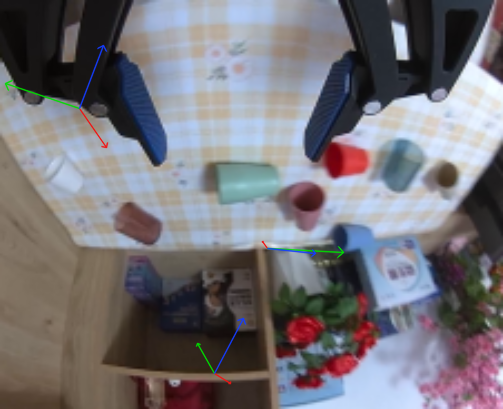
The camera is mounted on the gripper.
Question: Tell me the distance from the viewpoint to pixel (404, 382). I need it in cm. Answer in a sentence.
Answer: From the look of it, pixel (404, 382) is 68.4 centimetres from the camera.

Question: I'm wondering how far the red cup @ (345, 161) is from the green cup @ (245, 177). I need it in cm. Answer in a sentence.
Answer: From the green cup @ (245, 177) to the red cup @ (345, 161) it is 16.6 centimetres.

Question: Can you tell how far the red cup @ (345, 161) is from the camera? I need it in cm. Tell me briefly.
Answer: The depth of the red cup @ (345, 161) is 37.6 centimetres.

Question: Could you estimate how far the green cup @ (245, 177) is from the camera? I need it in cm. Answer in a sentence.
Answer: The distance between the lens and the green cup @ (245, 177) is 40.5 centimetres.

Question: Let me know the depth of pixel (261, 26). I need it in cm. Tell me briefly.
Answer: The camera sees pixel (261, 26) at a depth of 25.5 centimetres.

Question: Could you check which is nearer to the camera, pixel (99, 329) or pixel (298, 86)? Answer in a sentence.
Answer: In the depth comparison of pixel (99, 329) and pixel (298, 86), the closer one is pixel (298, 86).

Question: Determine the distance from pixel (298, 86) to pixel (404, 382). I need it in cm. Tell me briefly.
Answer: The estimated distance from pixel (404, 382) to pixel (298, 86) is 113.1 centimetres.

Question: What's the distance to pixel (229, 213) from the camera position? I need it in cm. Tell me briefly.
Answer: The camera is separated from pixel (229, 213) by 55.3 centimetres.

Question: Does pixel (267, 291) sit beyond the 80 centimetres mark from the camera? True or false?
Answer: false

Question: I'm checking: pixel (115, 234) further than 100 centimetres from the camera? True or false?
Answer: false

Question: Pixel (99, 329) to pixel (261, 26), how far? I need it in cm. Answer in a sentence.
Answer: The segment joining pixel (99, 329) and pixel (261, 26) has a length of 69.9 centimetres.

